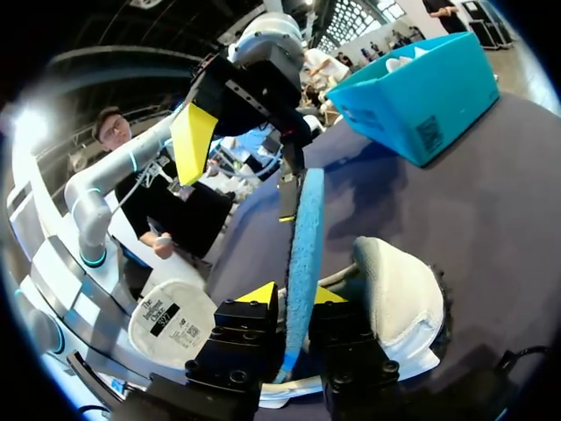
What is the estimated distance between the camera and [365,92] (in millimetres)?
208

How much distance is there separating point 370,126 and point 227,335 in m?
0.39

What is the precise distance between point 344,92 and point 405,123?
0.570ft

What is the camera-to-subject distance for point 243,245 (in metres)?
0.53

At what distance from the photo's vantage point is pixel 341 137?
1.769ft

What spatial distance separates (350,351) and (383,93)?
246mm

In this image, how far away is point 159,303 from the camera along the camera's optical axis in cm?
10.1

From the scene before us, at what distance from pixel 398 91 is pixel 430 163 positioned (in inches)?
4.61

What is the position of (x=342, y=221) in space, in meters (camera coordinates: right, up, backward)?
(0.078, -0.009, -0.284)

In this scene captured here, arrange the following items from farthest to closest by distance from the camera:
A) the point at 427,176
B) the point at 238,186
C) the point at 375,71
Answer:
the point at 238,186
the point at 375,71
the point at 427,176

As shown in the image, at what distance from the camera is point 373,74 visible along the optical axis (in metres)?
0.41

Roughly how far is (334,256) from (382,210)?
0.307 feet

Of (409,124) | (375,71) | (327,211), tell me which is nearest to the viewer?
(409,124)

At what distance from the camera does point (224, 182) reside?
443.5 cm

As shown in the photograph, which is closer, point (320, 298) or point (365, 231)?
point (320, 298)

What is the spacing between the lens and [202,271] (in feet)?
9.69

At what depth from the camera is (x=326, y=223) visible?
1.023 ft

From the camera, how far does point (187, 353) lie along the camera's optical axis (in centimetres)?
10.7

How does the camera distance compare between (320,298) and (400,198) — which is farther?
(400,198)

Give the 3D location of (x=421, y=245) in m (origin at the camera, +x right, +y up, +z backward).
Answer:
(0.136, -0.031, -0.160)

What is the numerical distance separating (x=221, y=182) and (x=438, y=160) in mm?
4738

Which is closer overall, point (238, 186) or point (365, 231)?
point (365, 231)

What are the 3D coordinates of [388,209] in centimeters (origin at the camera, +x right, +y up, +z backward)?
(13.1, 0.9, -22.8)
